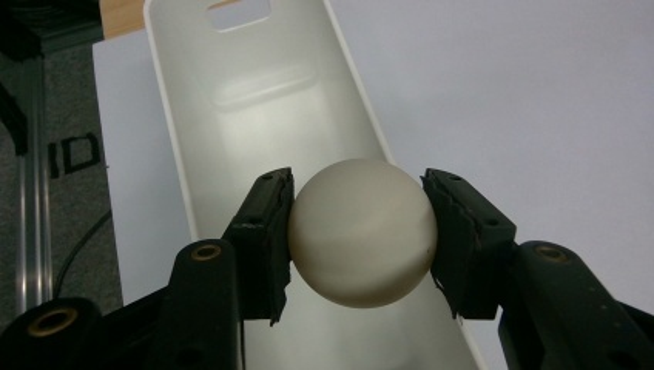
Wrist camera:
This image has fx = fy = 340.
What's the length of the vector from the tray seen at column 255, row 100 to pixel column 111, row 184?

It comes to 5.0 inches.

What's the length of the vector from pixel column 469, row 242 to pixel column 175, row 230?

It comes to 8.5 inches.

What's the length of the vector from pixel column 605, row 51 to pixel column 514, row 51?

It comes to 2.8 inches.

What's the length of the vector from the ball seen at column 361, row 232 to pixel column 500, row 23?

It comes to 10.9 inches.

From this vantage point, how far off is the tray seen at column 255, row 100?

Roughly 10.4 inches from the viewpoint.

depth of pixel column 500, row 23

10.9 inches.

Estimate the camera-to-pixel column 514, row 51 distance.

Looks like 10.6 inches.

